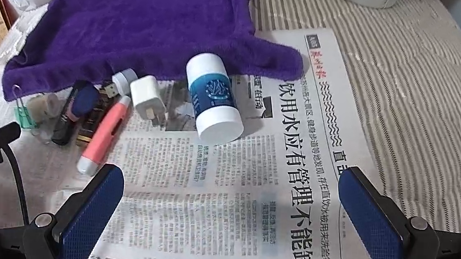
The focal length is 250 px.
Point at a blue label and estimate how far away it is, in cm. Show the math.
Position in the image: (214, 102)
Endpoints: (192, 98), (230, 89)
Apparent size = sqrt((230 - 192)^2 + (98 - 89)^2) = 39 px
True size: about 3.2 cm
Depth = focal length * true size / apparent size = 250 * 3.2 / 39 = 20.5 cm
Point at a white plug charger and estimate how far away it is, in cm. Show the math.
Position in the image: (145, 101)
Endpoints: (140, 78), (156, 126)
Apparent size = sqrt((156 - 140)^2 + (126 - 78)^2) = 51 px
True size: about 4.6 cm
Depth = focal length * true size / apparent size = 250 * 4.6 / 51 = 22.5 cm
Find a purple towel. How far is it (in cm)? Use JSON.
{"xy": [144, 21], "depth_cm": 31.5}
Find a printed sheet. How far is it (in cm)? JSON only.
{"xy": [248, 225], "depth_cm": 16.1}
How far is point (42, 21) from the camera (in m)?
0.317
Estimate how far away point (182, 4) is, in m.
0.327
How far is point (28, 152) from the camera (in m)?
0.212
